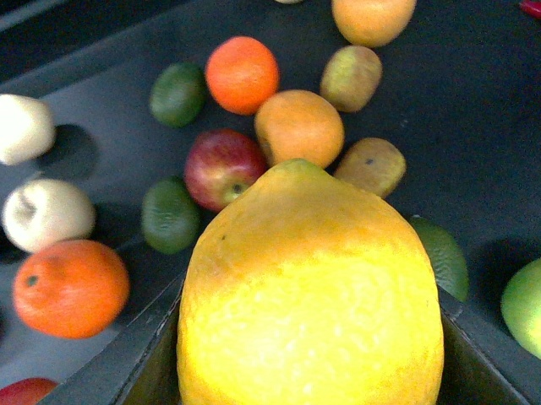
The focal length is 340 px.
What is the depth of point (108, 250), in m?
0.344
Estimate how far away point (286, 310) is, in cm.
6.1
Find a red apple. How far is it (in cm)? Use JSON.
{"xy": [226, 162], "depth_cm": 31.7}
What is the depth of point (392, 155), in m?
0.314
